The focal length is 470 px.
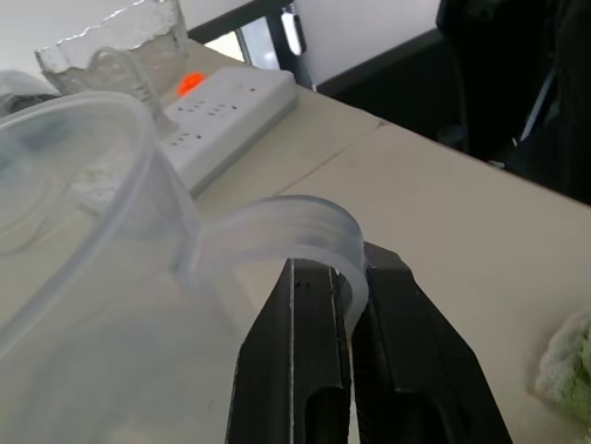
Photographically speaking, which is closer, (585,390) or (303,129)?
(585,390)

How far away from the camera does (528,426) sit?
16.4 centimetres

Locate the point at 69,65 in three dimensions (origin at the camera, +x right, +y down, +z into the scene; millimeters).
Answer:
(-219, -153, 447)

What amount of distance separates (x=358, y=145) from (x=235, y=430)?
0.298 m

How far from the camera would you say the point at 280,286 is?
7.3 centimetres

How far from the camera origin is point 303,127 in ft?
1.240

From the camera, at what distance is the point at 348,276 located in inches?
2.95

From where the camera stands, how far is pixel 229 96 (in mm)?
393

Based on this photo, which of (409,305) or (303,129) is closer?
(409,305)

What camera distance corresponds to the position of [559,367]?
158 millimetres

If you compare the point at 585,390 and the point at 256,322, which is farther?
the point at 585,390

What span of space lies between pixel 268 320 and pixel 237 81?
14.59 inches

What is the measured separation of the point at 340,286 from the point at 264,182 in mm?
261

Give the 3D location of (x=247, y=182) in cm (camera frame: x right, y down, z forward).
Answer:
(-3.4, -2.8, 33.6)

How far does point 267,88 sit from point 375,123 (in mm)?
95

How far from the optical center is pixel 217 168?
13.67 inches

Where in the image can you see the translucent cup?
(44, 259)

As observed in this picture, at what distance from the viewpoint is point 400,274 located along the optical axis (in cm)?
7.7
